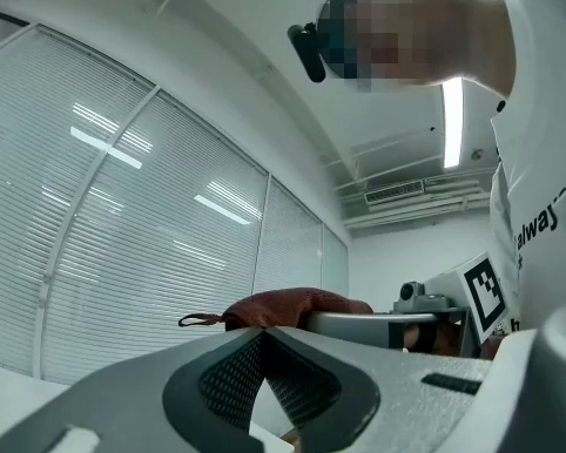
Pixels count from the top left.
### Quick one: depth of the cloth at (291, 304)? I need it in m.
0.13 m.

### Which is closer to where the photo was taken from, the point at (398, 266) or the point at (179, 318)?
The point at (179, 318).

### How far back is the point at (416, 141) relative to the point at (154, 99), as seen by the camera? I need it in m.
1.32 m.

### Could you work out the distance between the cloth at (291, 304) and the point at (398, 266)? I need it in m.
3.37 m.

